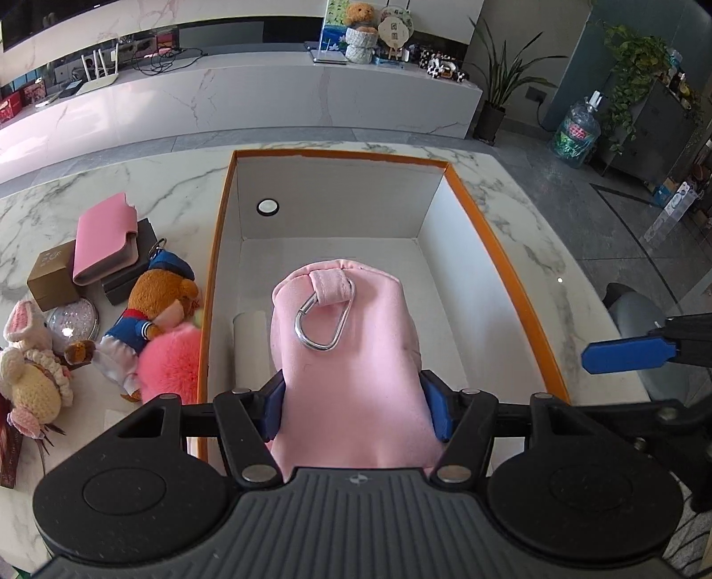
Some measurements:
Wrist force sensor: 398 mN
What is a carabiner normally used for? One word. Clipping
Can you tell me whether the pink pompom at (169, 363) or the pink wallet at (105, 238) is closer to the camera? the pink pompom
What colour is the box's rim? The box's rim is orange.
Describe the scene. A gripper is holding a soft bag with a metal clip over an open box on a marble table. Small plush toys and other little items lie to the left of the box. Behind the table are a low cabinet, some plants and a large plastic bottle on the floor.
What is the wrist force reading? 398 mN
